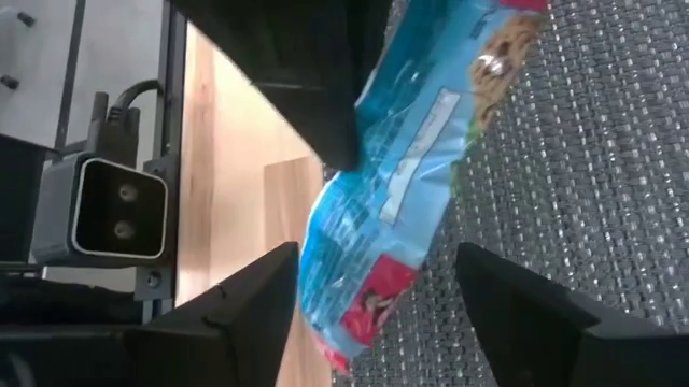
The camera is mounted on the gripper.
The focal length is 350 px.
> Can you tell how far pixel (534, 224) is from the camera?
about 13.4 cm
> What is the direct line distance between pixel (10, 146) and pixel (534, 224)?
about 198.3 cm
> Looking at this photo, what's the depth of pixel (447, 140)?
about 9.1 cm
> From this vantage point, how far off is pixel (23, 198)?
about 143.3 cm
